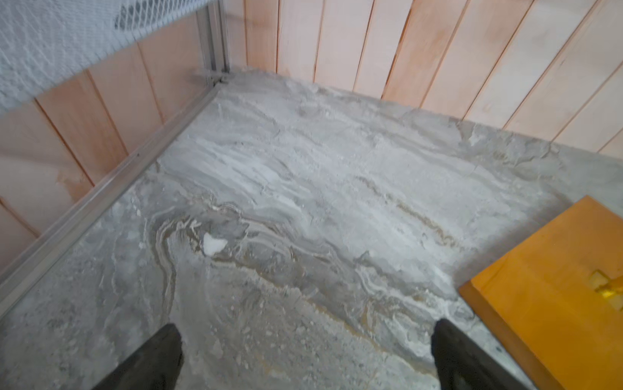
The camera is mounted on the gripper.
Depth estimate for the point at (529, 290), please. 20.6 cm.
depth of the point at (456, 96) 39.5 cm.
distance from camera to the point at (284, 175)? 27.2 cm.
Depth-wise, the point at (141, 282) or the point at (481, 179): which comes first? The point at (141, 282).
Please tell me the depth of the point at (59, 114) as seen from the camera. 24.5 cm.
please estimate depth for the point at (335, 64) 40.3 cm.
